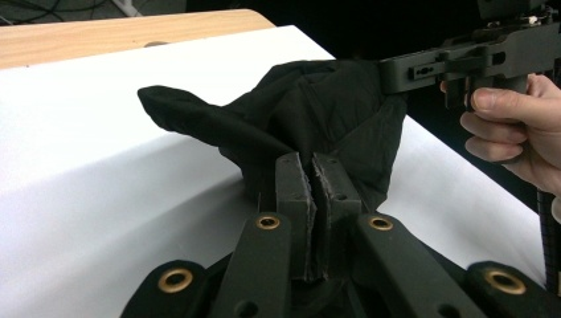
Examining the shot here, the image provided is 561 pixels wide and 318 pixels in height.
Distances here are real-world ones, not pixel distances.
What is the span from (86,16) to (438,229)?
5.675 feet

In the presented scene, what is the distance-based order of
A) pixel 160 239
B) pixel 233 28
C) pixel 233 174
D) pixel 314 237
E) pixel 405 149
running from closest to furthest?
pixel 314 237
pixel 160 239
pixel 233 174
pixel 405 149
pixel 233 28

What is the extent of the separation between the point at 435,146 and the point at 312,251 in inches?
15.82

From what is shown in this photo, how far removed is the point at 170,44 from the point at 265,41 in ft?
0.49

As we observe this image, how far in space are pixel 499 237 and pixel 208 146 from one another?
352 mm

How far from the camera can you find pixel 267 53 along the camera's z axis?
1.394 feet

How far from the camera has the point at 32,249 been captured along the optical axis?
173 mm

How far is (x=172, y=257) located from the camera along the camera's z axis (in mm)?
197

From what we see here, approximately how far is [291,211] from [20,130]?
248 mm

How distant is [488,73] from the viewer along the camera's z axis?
0.19 metres

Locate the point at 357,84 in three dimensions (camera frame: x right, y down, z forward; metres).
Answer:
(0.051, -0.048, 0.186)

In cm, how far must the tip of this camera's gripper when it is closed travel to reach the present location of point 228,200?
14.1

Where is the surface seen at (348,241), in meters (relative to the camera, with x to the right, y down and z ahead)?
(0.019, 0.023, 0.080)

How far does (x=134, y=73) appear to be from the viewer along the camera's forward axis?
0.30 metres

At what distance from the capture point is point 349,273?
7.9cm

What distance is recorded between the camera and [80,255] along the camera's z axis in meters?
0.18

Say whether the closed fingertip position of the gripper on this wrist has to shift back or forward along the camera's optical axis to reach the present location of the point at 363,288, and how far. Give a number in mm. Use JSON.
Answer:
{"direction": "back", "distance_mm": 43}

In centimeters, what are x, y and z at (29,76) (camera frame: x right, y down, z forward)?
(-22.4, -7.4, 25.6)

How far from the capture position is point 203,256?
0.667 ft

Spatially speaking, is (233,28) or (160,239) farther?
(233,28)

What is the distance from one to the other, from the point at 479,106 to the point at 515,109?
24 millimetres

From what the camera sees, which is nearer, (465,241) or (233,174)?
(233,174)

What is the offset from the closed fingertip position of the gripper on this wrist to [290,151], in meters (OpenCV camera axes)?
(-0.006, -0.010, 0.011)

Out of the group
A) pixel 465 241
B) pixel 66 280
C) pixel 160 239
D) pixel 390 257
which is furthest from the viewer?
pixel 465 241

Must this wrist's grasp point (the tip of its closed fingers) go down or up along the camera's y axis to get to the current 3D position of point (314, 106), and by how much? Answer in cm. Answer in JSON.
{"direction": "up", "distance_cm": 3.6}

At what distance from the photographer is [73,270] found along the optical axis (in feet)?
0.57

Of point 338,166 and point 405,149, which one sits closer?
point 338,166
